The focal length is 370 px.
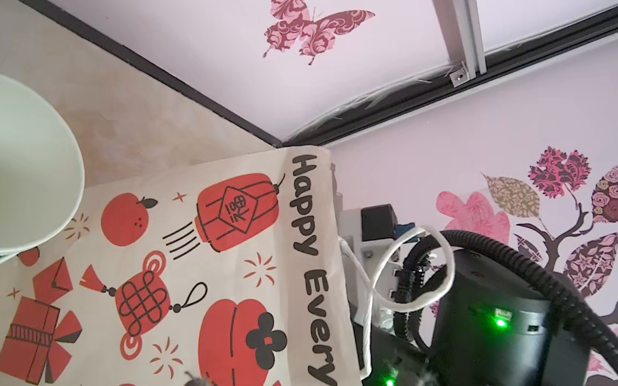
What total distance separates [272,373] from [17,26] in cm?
40.9

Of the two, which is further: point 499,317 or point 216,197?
point 216,197

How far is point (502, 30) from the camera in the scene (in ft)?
2.11

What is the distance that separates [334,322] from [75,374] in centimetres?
18.2

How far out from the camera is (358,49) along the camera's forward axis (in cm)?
65.5

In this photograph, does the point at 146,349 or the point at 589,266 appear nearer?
the point at 146,349

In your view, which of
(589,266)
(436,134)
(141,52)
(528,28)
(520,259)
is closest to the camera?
(520,259)

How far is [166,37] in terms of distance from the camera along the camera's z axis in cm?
53.2

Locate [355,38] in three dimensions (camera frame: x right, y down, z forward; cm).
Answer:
(7.8, -24.7, 62.6)

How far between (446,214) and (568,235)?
7.50 inches

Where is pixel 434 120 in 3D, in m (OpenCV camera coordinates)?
(0.255, -0.138, 0.756)

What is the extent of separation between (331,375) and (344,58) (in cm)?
56.9

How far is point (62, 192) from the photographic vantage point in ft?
0.67

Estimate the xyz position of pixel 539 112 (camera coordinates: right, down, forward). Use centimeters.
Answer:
(41.2, -13.6, 67.1)

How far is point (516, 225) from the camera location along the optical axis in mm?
655

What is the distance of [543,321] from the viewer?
187mm

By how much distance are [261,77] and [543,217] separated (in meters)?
0.54

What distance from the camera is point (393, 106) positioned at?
0.79 m

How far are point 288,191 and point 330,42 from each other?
45.0cm

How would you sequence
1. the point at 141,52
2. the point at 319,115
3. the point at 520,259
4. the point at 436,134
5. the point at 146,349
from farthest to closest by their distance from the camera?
the point at 319,115
the point at 436,134
the point at 141,52
the point at 146,349
the point at 520,259

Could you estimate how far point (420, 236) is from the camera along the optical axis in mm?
264

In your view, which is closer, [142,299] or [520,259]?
[520,259]

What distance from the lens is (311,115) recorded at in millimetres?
829
